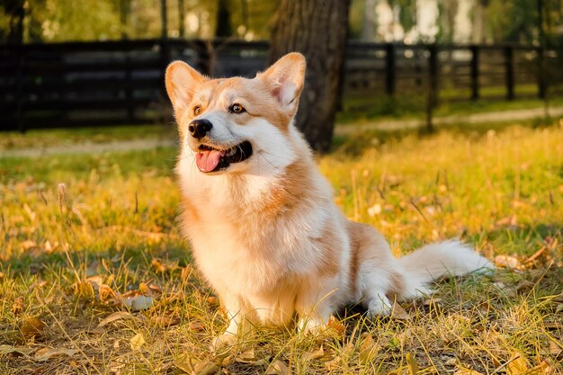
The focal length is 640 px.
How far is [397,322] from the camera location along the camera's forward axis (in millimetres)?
2947

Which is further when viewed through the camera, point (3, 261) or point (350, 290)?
point (3, 261)

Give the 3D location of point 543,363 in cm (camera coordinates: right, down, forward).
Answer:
(94, 63, 229)

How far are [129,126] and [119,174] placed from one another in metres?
6.61

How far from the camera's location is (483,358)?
8.27 feet

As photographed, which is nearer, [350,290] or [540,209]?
[350,290]

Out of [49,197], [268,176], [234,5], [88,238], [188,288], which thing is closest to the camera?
[268,176]

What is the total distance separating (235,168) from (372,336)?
940mm

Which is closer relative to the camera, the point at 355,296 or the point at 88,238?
the point at 355,296

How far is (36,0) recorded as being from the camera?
11.0 meters

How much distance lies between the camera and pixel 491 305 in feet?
9.95

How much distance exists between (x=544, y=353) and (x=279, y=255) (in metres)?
1.10

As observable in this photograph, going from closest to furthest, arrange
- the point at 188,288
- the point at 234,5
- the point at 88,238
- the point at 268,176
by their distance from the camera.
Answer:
the point at 268,176 < the point at 188,288 < the point at 88,238 < the point at 234,5

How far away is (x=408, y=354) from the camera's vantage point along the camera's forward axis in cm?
225

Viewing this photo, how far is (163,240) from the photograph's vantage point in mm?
4465

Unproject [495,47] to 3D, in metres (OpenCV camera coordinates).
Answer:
(6.14, -4.03, 18.41)

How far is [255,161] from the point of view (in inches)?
109

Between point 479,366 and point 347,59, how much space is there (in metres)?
13.3

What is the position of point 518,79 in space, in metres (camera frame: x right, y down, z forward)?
(7.12, -3.24, 19.25)

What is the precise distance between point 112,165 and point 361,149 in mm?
3343

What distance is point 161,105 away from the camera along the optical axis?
809 cm

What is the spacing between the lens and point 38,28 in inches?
512

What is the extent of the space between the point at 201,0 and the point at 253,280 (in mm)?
24869
